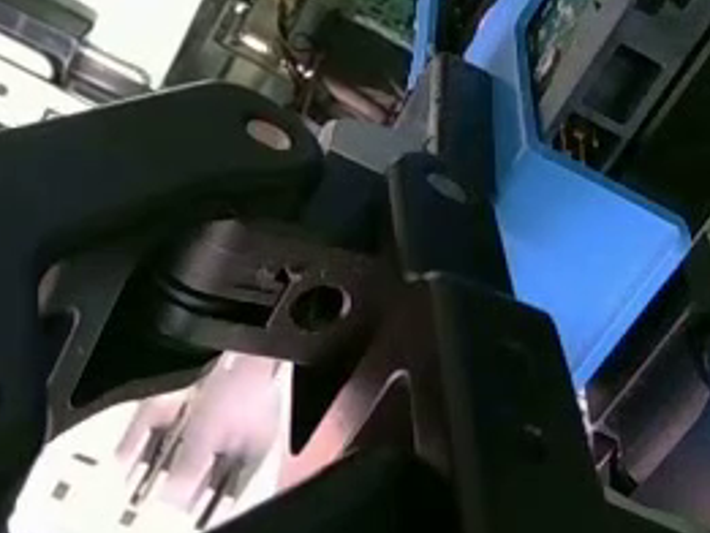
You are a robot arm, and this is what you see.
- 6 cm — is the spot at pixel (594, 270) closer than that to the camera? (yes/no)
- No.
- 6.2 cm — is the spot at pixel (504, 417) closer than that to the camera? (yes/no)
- No.
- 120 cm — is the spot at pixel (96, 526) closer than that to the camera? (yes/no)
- Yes.
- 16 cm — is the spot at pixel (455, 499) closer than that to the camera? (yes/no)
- Yes.
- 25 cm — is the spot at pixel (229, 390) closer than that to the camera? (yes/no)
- No.
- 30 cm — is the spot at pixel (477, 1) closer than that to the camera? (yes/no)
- Yes.
